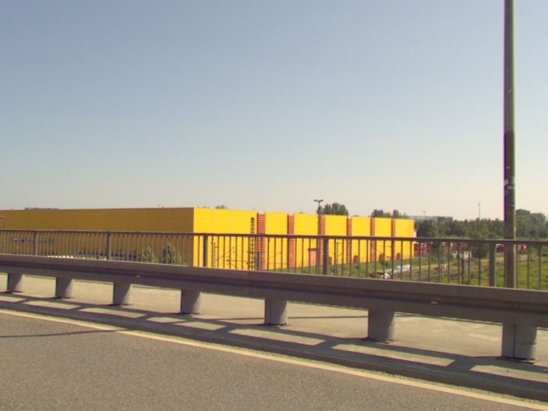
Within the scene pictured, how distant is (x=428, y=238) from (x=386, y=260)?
736 mm

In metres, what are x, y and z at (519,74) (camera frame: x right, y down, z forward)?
(3.34, -1.76, 9.01)

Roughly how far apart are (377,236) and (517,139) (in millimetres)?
2276

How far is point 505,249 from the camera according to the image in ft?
28.6

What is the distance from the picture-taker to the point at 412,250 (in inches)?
365

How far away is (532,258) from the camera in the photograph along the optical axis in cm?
847

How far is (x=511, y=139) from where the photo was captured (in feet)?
29.0

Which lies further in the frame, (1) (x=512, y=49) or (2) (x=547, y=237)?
(1) (x=512, y=49)

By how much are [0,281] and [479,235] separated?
8.92m

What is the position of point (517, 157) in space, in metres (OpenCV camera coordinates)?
(3.25, -0.64, 8.87)

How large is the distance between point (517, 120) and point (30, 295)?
785 centimetres

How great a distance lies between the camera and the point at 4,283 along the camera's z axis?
11.7 metres

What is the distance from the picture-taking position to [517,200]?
883 centimetres

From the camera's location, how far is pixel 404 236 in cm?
930

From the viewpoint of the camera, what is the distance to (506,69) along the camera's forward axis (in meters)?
8.91

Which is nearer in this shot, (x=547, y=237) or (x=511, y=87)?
(x=547, y=237)

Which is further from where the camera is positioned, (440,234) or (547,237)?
(440,234)

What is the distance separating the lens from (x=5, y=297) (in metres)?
9.70

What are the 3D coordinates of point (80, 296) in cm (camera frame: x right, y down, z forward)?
(-314, 144, 967)

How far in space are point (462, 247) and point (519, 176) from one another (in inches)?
47.9

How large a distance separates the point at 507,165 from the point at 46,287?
26.2 ft
